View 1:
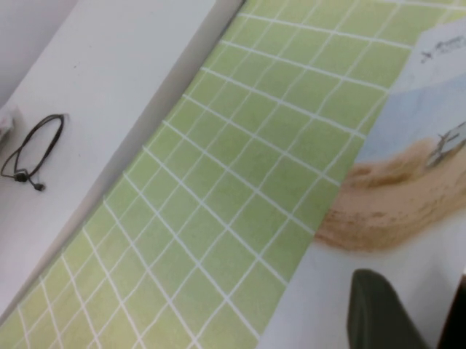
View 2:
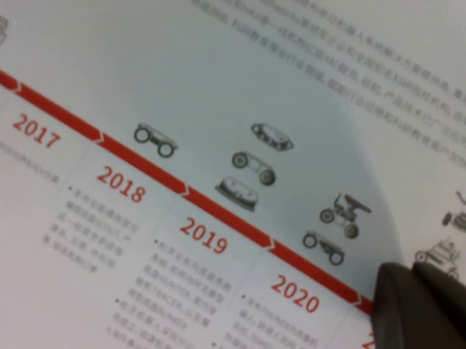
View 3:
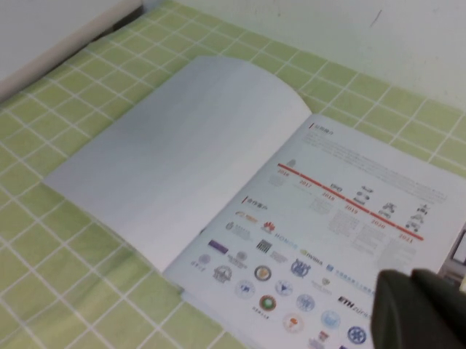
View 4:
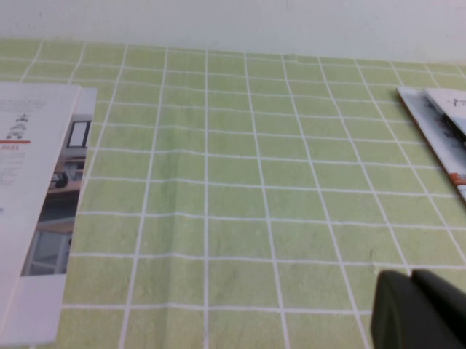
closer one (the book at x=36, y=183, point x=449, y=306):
Point x=449, y=306.
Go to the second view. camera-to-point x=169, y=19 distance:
0.131 metres.
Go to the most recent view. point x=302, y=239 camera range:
0.335 metres.
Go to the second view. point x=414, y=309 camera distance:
0.094 metres.
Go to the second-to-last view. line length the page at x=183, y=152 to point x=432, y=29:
0.329 metres.
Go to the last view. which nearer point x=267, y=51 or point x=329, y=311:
Point x=329, y=311.
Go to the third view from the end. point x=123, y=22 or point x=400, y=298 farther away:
Point x=123, y=22.
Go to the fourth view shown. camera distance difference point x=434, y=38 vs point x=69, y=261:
0.285 metres.
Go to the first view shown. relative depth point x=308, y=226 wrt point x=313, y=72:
-0.081 metres.
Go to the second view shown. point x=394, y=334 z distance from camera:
0.097 metres.
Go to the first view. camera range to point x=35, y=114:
0.900 metres.
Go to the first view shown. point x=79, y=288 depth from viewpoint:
0.477 metres.
